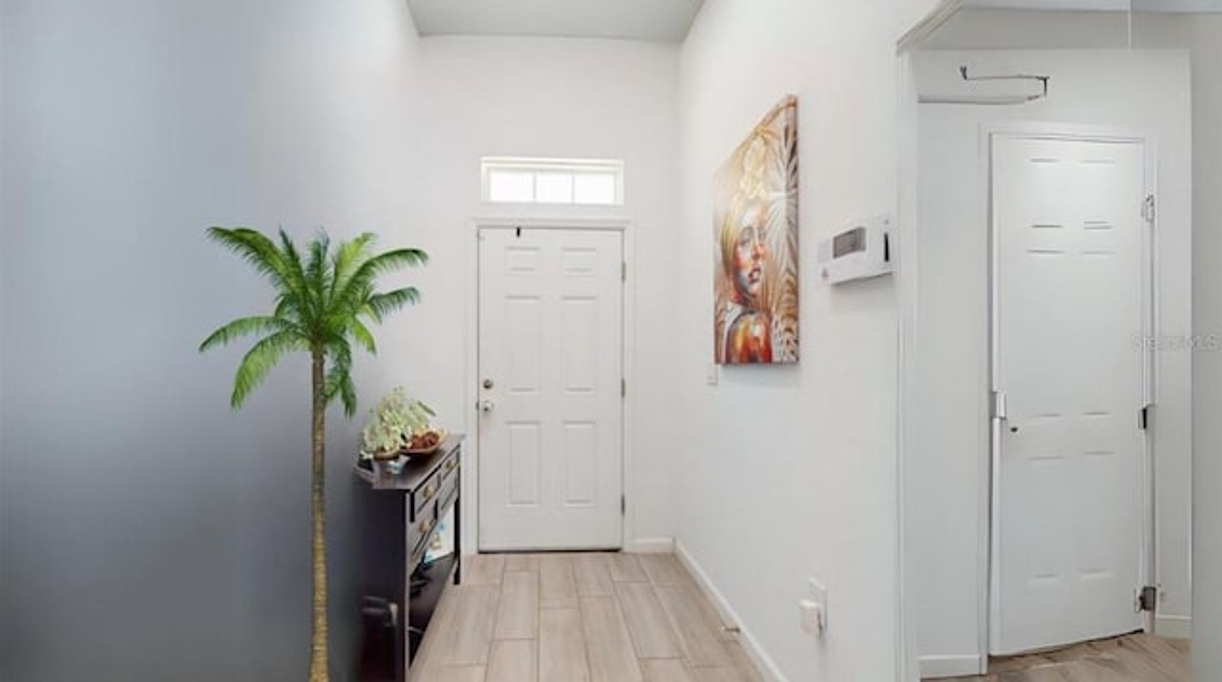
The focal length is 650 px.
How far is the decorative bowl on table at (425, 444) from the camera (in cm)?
265.6
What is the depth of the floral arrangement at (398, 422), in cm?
250.4
